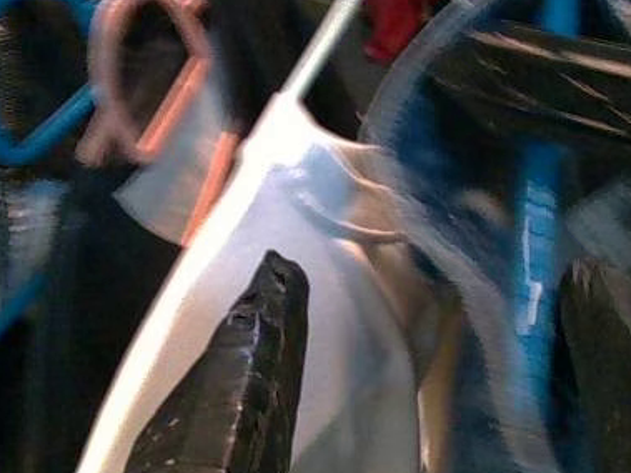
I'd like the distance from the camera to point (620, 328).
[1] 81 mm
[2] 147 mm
[1] 81 mm
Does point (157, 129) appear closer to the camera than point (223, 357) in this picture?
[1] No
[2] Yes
[1] No
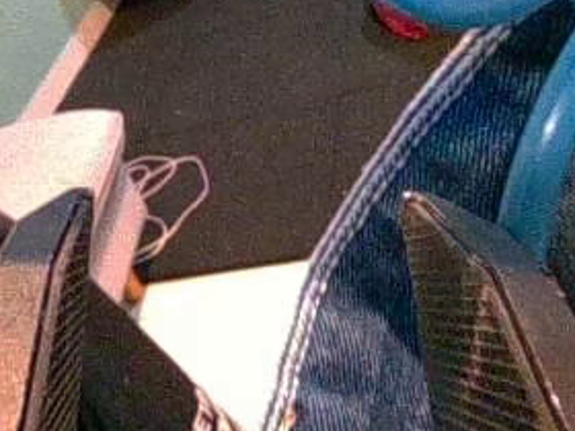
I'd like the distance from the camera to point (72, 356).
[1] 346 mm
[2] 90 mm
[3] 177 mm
[2] 90 mm
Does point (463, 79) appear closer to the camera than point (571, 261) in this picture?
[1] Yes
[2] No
[1] Yes
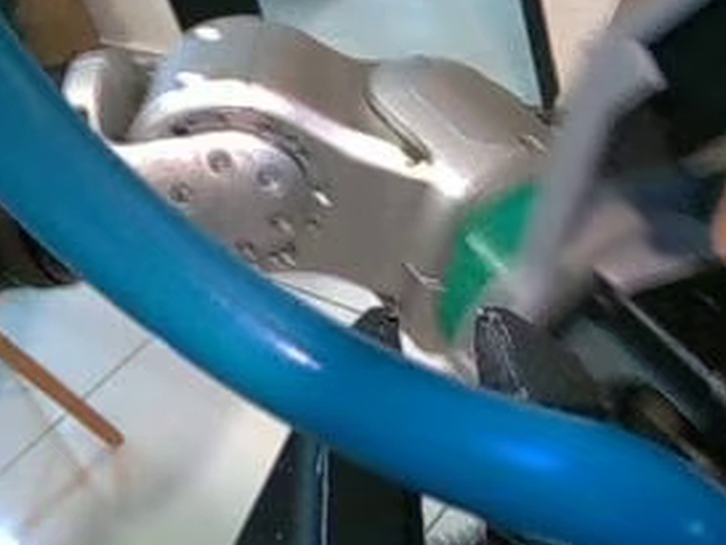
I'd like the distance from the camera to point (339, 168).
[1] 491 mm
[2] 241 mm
[2] 241 mm
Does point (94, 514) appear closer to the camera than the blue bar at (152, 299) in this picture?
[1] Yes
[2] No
[2] No
